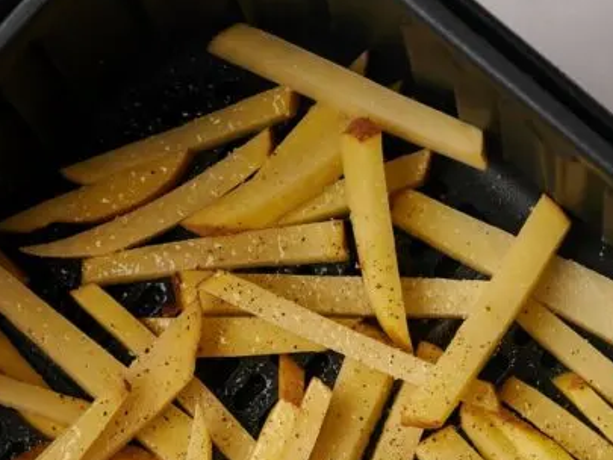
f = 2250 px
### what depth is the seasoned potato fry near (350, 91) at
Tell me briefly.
Measured from the camera, the seasoned potato fry near (350, 91) is 555 mm away.

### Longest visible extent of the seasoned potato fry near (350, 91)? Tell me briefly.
A ruler laid along the seasoned potato fry near (350, 91) would read about 72 mm.

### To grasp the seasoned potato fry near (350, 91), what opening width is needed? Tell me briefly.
The seasoned potato fry near (350, 91) is roughly 10 mm across.

